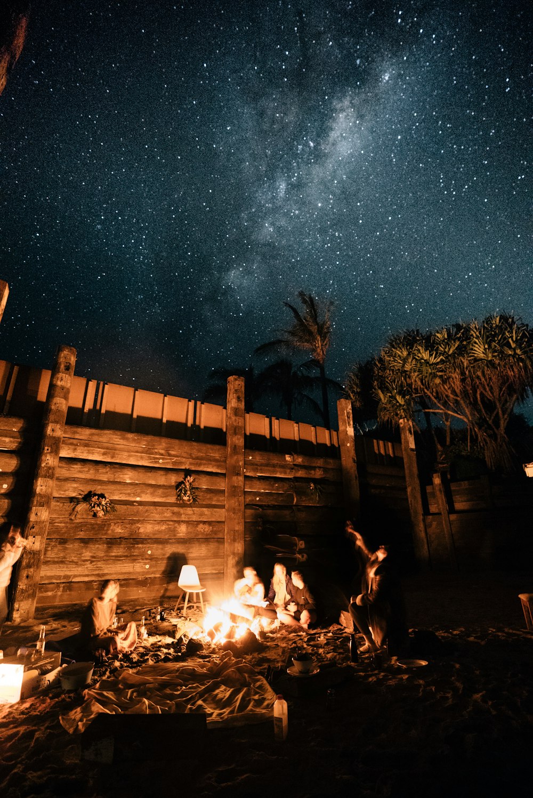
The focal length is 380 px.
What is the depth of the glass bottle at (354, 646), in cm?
492.6
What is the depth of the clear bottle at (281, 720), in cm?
310.9
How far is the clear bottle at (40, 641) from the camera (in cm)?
460.9
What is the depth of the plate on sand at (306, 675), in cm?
413.3
